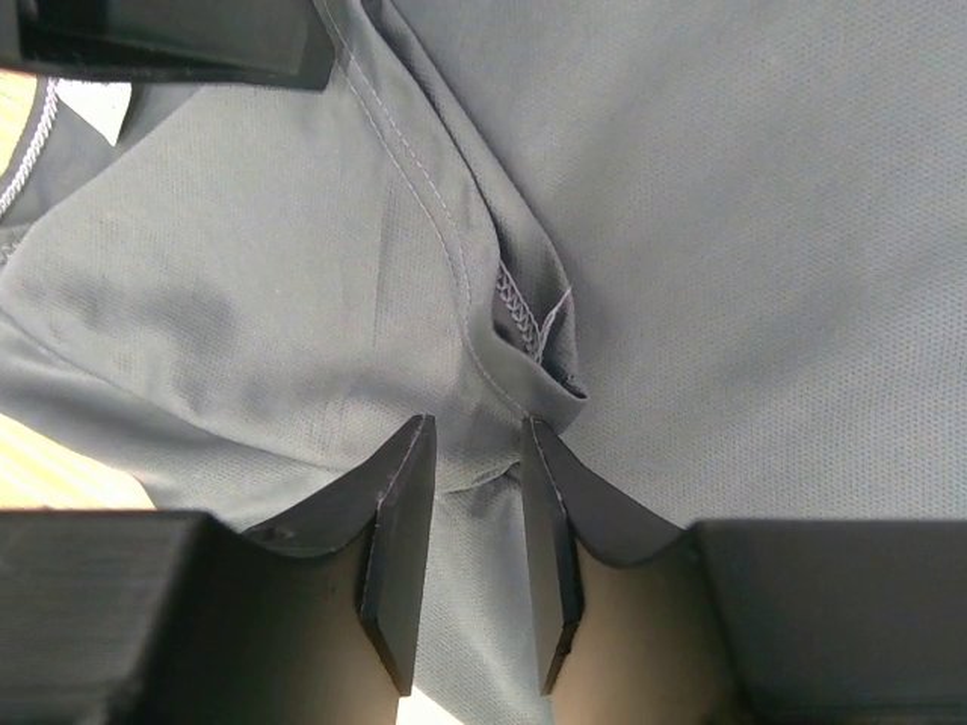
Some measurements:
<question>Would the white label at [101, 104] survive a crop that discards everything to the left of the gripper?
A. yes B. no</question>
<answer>B</answer>
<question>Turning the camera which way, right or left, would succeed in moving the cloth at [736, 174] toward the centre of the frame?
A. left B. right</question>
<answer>B</answer>
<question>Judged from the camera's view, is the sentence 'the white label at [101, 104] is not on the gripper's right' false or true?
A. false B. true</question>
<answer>B</answer>
